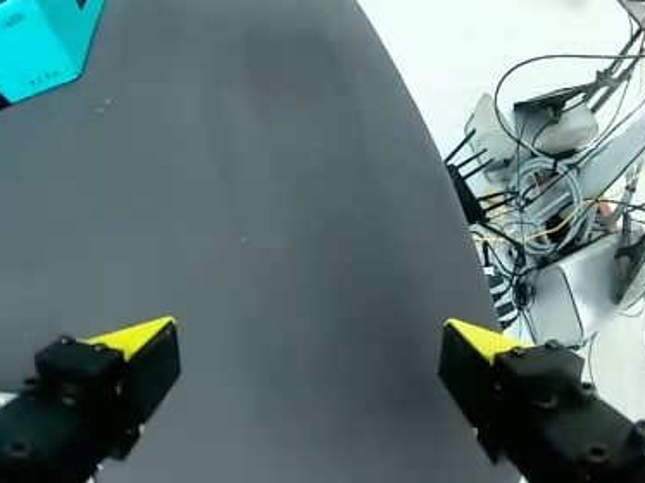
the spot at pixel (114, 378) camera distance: 0.066 m.
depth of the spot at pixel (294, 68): 0.385 m.
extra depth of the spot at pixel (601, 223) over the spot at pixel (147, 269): 0.592 m.
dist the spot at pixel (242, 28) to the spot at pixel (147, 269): 0.325 m.
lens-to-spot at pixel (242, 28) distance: 0.406 m.
